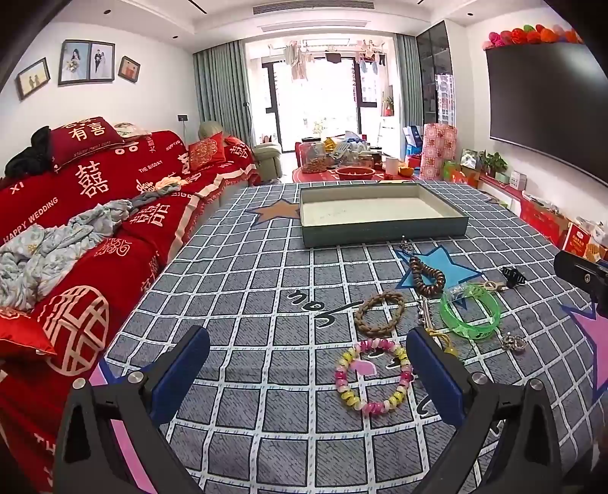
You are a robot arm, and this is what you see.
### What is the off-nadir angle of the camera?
around 61°

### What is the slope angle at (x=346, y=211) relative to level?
around 2°

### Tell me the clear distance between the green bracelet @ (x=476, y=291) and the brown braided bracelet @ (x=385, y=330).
around 0.038 m

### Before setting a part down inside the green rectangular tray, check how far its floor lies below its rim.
around 0.029 m

